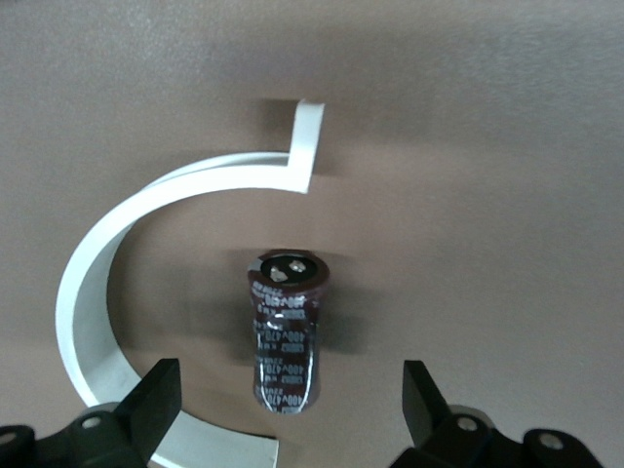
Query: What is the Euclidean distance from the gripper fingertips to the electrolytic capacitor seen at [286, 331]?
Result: 4.1 cm
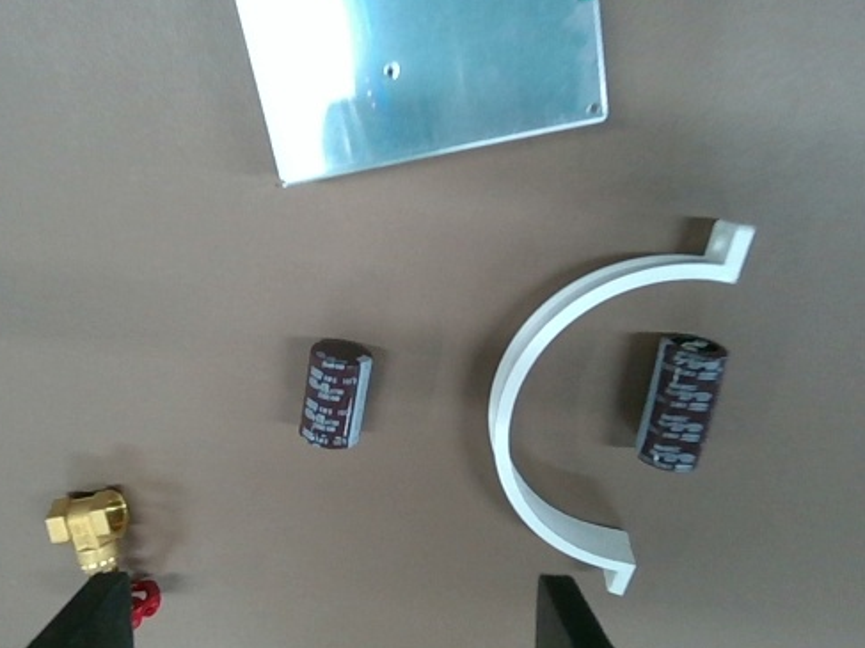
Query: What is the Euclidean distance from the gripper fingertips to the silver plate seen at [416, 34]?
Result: 20.3 cm
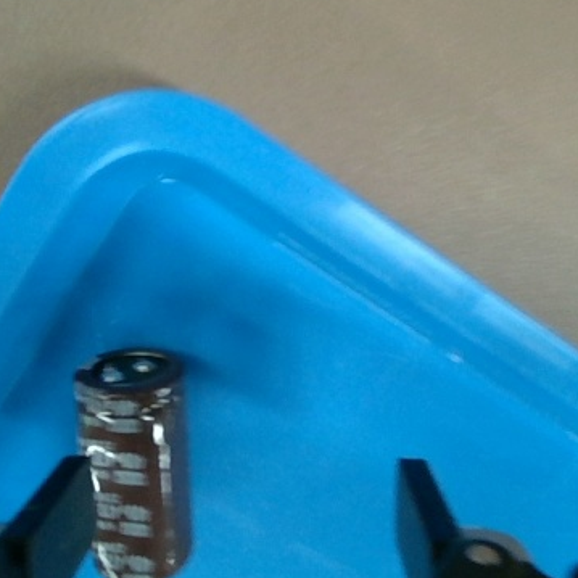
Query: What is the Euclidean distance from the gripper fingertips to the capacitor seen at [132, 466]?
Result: 3.1 cm
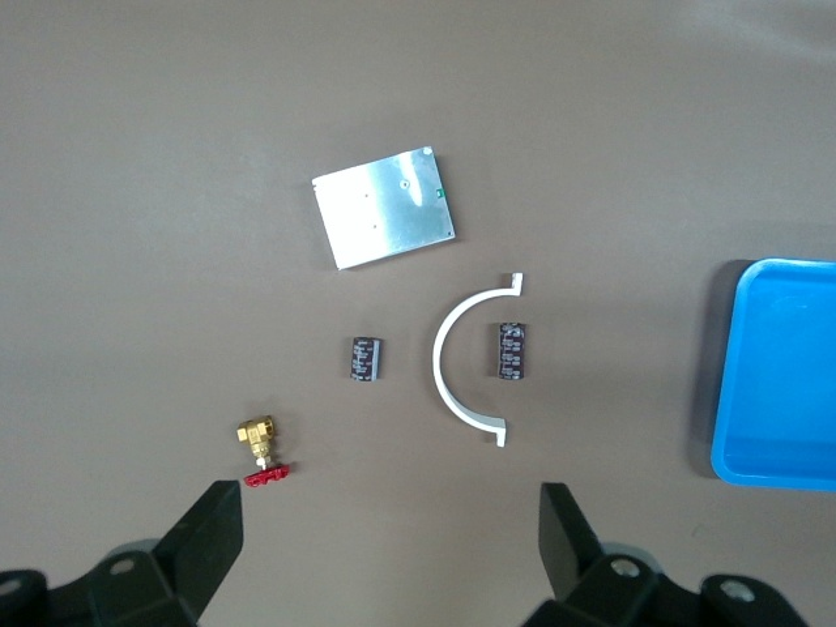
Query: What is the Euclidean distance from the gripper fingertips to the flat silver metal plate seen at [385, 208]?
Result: 41.0 cm
